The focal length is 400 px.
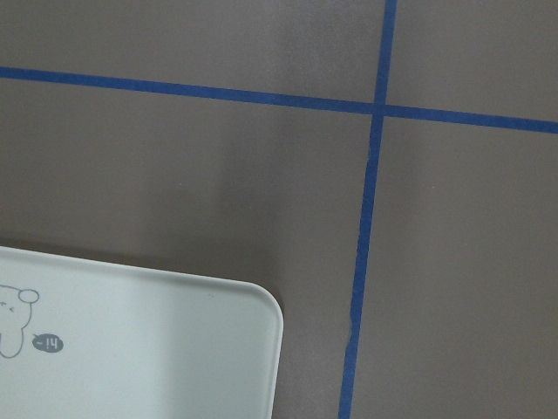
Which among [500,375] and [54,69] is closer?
[500,375]

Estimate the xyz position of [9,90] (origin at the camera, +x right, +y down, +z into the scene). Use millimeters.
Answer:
(-250, -109, 371)

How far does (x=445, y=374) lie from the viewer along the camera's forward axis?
34.2 cm

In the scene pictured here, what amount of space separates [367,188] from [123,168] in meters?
0.218

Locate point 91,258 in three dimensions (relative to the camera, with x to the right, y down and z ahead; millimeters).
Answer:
(-169, 45, 360)

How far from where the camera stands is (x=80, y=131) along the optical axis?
365mm

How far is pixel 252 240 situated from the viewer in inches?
13.93

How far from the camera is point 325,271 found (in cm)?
35.0

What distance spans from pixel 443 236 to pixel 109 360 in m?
0.310

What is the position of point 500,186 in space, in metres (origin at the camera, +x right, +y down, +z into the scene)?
(0.190, -0.019, 0.344)

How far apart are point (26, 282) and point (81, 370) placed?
9.3 centimetres

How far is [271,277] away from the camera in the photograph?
0.352 m

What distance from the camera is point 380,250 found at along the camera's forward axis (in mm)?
348

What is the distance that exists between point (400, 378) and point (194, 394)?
0.178m

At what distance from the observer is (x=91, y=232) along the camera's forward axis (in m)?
0.361

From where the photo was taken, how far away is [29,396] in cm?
35.6

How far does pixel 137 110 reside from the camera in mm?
363

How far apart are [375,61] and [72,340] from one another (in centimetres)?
36.4

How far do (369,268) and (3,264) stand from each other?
32.7 centimetres

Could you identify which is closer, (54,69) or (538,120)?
(538,120)

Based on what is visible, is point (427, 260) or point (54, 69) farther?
point (54, 69)
